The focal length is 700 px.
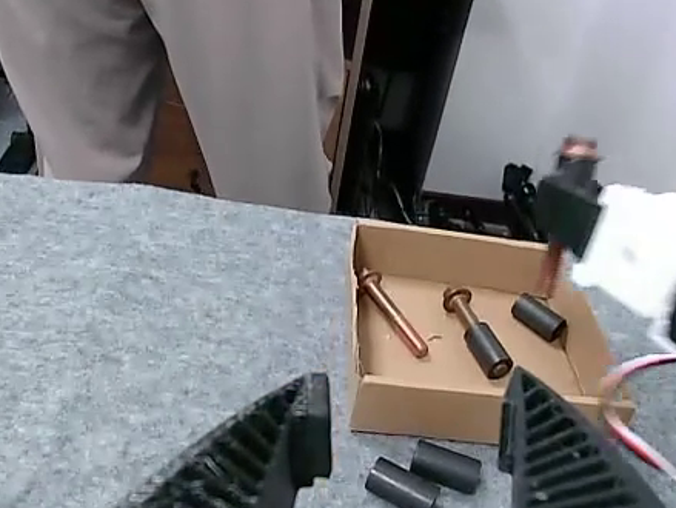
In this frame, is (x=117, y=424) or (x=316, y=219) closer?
(x=117, y=424)

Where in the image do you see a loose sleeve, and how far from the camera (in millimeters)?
(539, 319), 435 millimeters

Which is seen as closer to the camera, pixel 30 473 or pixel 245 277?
pixel 30 473

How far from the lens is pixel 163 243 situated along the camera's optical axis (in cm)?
49.0

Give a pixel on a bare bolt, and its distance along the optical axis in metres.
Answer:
[391, 313], 0.436 metres

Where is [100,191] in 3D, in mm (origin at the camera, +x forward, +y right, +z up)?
(538, -180, 47)

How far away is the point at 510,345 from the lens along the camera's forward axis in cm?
43.1

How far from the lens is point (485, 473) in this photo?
0.353 meters

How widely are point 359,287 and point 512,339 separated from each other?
0.339 feet

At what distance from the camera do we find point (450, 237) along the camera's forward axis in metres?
0.470

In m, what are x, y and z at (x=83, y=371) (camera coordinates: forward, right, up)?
(0.389, -0.140, -0.065)

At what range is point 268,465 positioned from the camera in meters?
0.104

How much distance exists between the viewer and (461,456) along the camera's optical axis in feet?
1.132

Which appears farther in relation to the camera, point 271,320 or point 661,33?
point 661,33

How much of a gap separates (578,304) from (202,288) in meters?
0.242

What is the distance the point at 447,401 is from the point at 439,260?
5.74 inches

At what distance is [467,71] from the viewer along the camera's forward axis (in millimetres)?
1590

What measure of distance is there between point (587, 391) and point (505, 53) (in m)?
1.312

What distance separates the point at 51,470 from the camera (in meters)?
0.337
